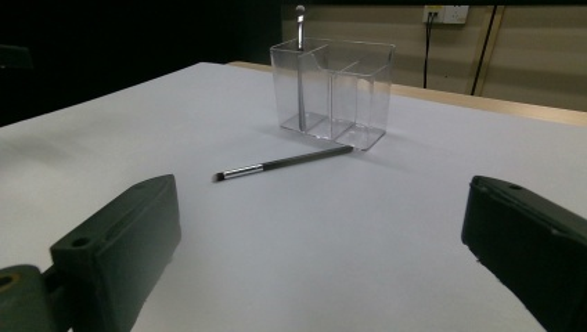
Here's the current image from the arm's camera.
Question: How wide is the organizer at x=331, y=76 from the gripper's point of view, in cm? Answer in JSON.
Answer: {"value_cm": 13.3}

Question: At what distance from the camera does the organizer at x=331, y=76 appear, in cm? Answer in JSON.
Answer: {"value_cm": 30.7}

